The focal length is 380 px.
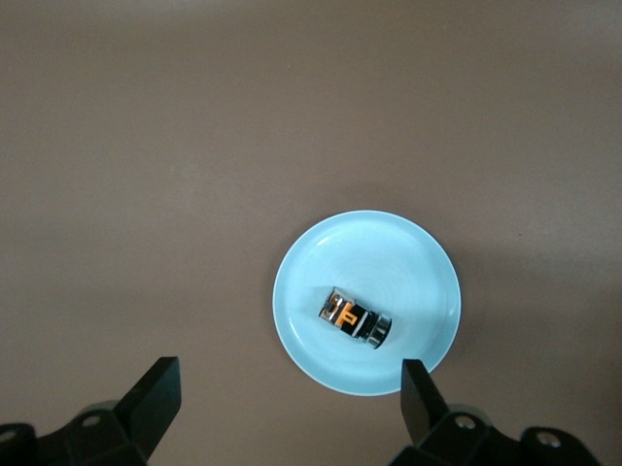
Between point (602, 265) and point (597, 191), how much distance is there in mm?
74

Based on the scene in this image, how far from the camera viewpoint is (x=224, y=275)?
1.326 ft

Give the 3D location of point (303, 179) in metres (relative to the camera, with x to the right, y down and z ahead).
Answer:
(-0.011, -0.061, 0.396)

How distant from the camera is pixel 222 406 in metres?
0.407

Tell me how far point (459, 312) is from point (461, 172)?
141 millimetres

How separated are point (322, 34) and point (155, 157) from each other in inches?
8.70

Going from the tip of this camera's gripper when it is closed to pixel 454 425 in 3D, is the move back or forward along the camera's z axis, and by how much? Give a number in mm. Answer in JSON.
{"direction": "back", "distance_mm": 61}

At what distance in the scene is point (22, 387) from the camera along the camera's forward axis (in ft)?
1.390

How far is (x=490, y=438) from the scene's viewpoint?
0.100 meters

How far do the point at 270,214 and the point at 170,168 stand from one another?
0.120 m

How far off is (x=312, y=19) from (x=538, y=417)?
473mm

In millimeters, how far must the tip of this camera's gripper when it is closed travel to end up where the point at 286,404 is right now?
265

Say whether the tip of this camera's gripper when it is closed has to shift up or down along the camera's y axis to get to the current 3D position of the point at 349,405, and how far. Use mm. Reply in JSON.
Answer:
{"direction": "down", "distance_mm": 115}

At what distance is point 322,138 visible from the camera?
1.289ft

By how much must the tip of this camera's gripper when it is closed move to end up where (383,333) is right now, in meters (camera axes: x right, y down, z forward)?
(0.076, 0.029, 0.194)

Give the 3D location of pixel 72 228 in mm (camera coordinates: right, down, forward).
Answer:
(-269, -10, 416)

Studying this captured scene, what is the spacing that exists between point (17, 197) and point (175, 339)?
240 millimetres

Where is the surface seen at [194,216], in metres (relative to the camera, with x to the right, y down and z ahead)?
(-0.128, -0.023, 0.405)

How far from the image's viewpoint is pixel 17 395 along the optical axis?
42.4 centimetres

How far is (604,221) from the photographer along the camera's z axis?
1.222ft

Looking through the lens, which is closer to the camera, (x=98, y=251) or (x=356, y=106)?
(x=356, y=106)

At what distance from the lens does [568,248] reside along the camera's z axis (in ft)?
1.233

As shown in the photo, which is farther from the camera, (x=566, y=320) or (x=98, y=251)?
(x=98, y=251)

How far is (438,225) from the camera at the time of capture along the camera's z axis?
386 mm
